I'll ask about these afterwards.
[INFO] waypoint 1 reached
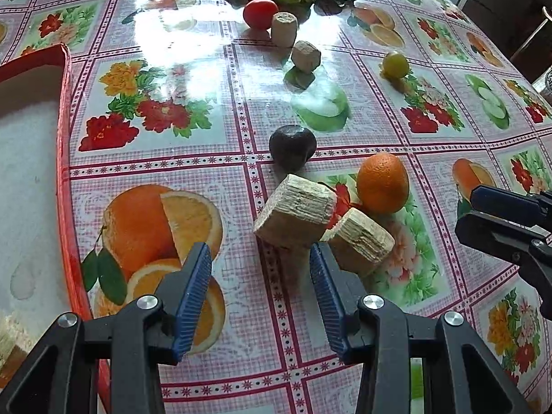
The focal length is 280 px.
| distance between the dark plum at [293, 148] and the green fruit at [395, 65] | 161 millimetres |
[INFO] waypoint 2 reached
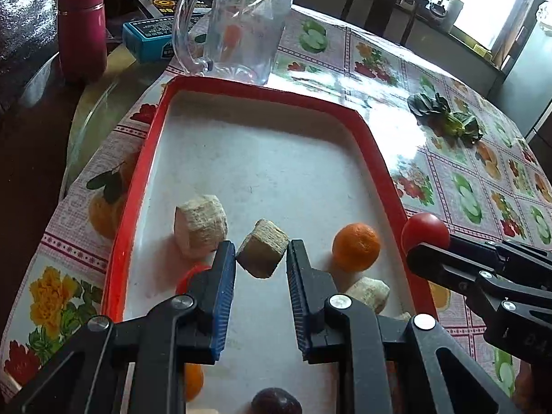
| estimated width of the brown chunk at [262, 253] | 18 millimetres |
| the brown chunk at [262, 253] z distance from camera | 118 millimetres |
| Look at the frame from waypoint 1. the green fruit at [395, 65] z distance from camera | 229 millimetres |
